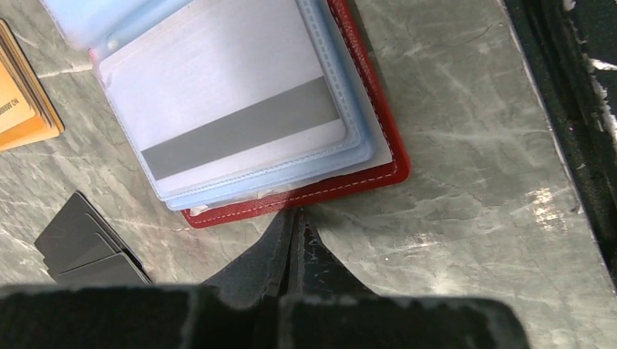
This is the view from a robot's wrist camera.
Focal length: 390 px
Question: Point (280, 54) — depth? Report lengths in millimeters. A rough figure will do. Say it as you would aloud.
Answer: One hundred nine millimetres.

Question: Any idea how far the silver-grey striped card @ (229, 105) is from the card holder @ (393, 150)? Report lengths in millimeters. A rough figure will do. Say it as you would aloud.
Answer: Fifty-two millimetres.

Question: Estimate depth: the card holder @ (393, 150). Report lengths in millimeters. A rough figure will do. Say it as you would aloud.
Answer: One hundred twenty millimetres.

Question: How far is the silver-grey striped card @ (229, 105) from where the picture was taken? Report lengths in millimeters. A rough figure will do. Say it as you would aloud.
Answer: One hundred twenty-one millimetres.

Question: How far from the camera would you say point (566, 97) is? Report lengths in millimeters. A rough figure will do. Say it as you would aloud.
Answer: Ninety-eight millimetres.

Question: From point (610, 315), how far is point (521, 47)? Report lengths in millimeters. A rough figure will do. Say it as you would aloud.
Answer: Eighty-eight millimetres.

Question: Please tell me the depth of point (151, 84) as seen from the camera. Report lengths in millimeters. A rough figure will do. Say it as you would aloud.
Answer: One hundred twenty-eight millimetres.

Question: Give me the range from the camera to point (418, 122). Report lengths in millimeters. A rough figure will do. Say it as you would aloud.
Answer: One hundred seventeen millimetres.

